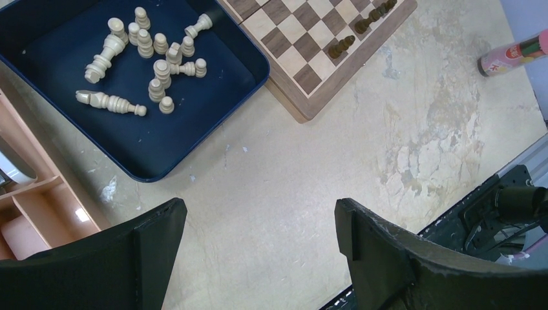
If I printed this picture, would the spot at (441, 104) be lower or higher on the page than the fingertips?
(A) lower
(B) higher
(B) higher

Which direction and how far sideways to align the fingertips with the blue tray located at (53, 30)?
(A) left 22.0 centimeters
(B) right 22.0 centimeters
(A) left 22.0 centimeters

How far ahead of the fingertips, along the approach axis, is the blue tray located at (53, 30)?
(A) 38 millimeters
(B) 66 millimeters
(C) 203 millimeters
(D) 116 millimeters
(C) 203 millimeters

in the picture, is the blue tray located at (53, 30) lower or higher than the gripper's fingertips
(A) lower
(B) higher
(B) higher

